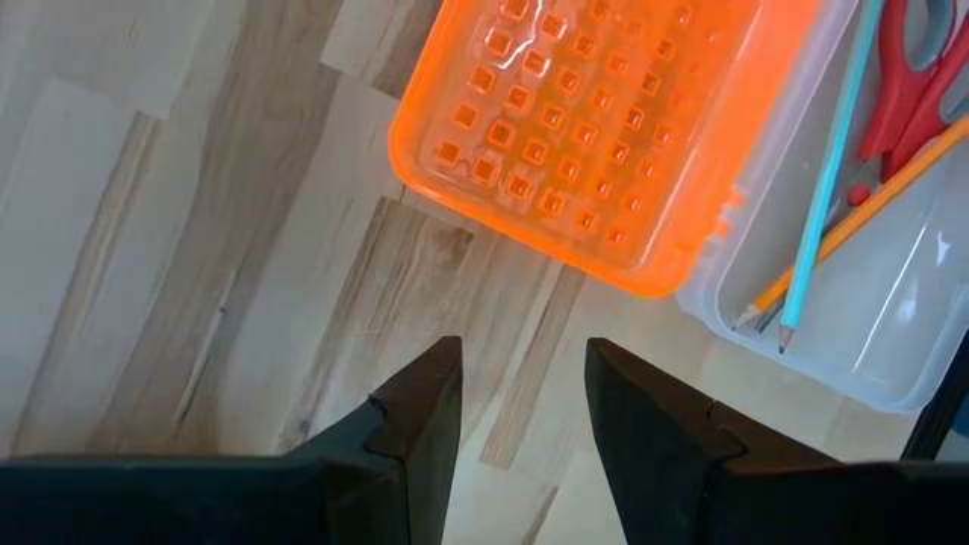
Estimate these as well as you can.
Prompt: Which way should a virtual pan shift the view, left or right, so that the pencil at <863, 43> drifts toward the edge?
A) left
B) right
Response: A

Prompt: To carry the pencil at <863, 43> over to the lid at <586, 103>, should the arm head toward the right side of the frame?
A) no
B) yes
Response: A

